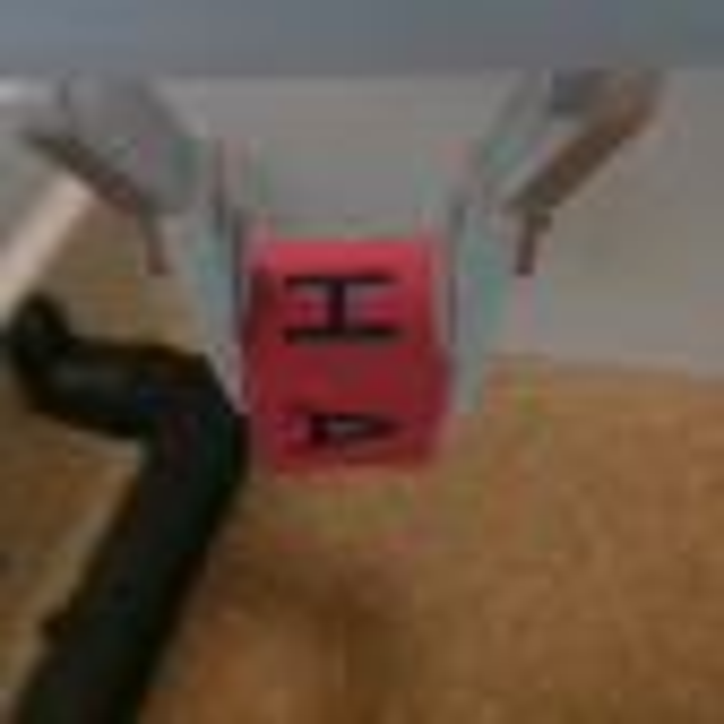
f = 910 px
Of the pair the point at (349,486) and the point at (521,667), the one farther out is the point at (349,486).
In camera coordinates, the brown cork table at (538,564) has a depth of 40.8 cm.
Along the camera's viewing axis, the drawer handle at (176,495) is 25.5 cm out.
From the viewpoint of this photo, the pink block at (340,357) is 17.7 cm away.
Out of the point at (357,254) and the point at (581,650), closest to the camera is the point at (357,254).
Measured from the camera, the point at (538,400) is 46.7 cm away.
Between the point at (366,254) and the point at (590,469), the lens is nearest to the point at (366,254).
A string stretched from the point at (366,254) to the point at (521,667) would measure 24.9 cm.
